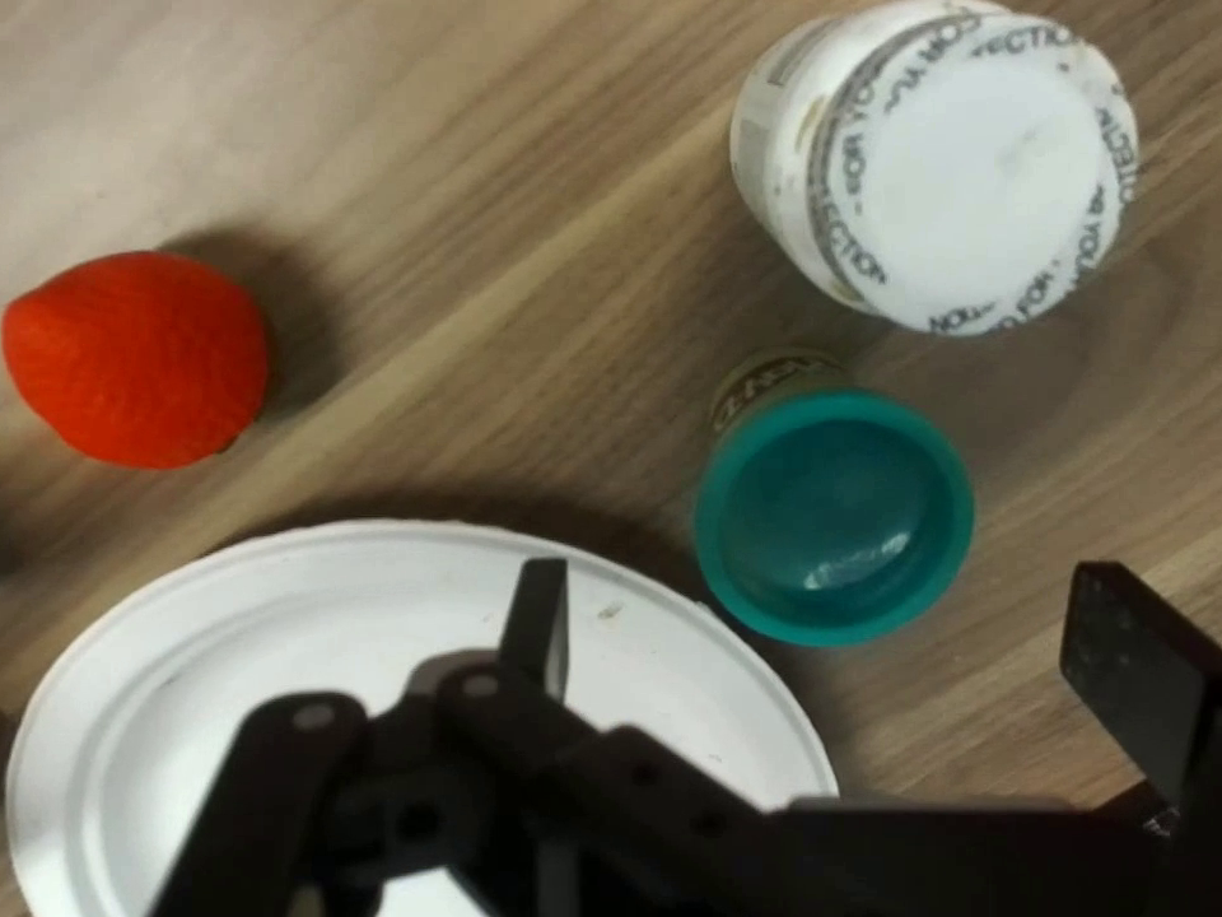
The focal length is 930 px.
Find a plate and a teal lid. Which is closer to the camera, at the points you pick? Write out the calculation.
Plate: pixel (315, 609), depth: about 22.7 cm
Teal lid: pixel (835, 501), depth: about 17.2 cm
Depths: 17.2 < 22.7
Answer: teal lid
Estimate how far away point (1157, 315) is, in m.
0.21
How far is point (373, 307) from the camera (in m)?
0.21
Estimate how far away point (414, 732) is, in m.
0.11
